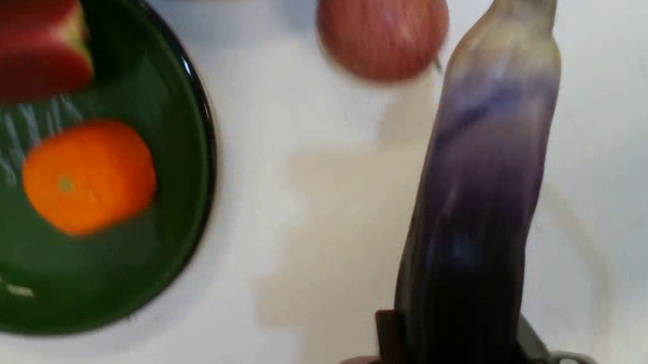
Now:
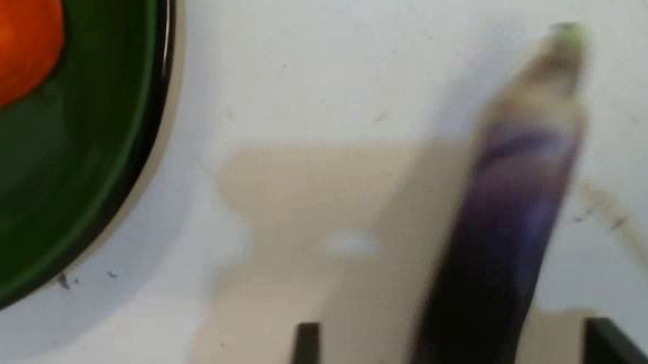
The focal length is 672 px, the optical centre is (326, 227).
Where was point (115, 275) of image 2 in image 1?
[158, 318]
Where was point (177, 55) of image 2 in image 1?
[215, 206]
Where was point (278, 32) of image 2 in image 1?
[272, 203]
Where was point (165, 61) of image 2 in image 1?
[207, 213]
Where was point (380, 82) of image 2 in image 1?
[326, 238]
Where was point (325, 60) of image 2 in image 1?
[296, 221]
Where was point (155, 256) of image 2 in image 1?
[185, 312]
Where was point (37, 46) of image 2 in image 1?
[141, 200]
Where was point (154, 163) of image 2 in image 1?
[193, 260]
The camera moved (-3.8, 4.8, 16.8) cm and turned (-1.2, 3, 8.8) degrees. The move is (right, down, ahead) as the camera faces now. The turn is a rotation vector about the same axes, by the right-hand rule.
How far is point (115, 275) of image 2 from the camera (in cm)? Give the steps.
Match in image 1: (158, 318)
Lens distortion: small
Without the rotation = (158, 318) rotated by (1.2, -3, -8.8) degrees = (136, 333)
Parallax in y = 333 - 275 = 58 px
Pixels from centre = 333 - 227 = 106 px
Depth = (focal length × move down - pixels from centre × move ahead) / parallax = (672 × 4.8 - 106 × 16.8) / 58 = (3225.6 - 1780.8) / 58 = 1444.8 / 58 = 24.9 cm
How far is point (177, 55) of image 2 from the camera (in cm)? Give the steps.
Match in image 1: (215, 206)
Lens distortion: small
Without the rotation = (215, 206) rotated by (1.2, -3, -8.8) degrees = (176, 212)
Parallax in y = 212 - 55 = 157 px
Pixels from centre = 212 - 227 = -15 px
Depth = (focal length × move down - pixels from centre × move ahead) / parallax = (672 × 4.8 - (-15) × 16.8) / 157 = (3225.6 - (-252)) / 157 = 3477.6 / 157 = 22.2 cm
